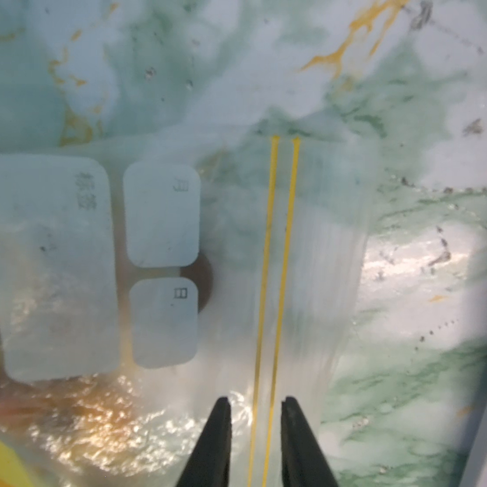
Prompt: From the wrist camera's point of view, how high or low is the double yellow zip strip at [275, 139] relative to the gripper's aim?
1: 76 mm down 2: 76 mm up
Response: 2

Prompt: Need the left-right offset of the double yellow zip strip at [275, 139] wrt the fingertips.
Response: 7 mm to the right

Prompt: Along the approach axis only, how far from the fingertips to the double yellow zip strip at [275, 139]?
1: 23 mm 2: 37 mm
Response: 1

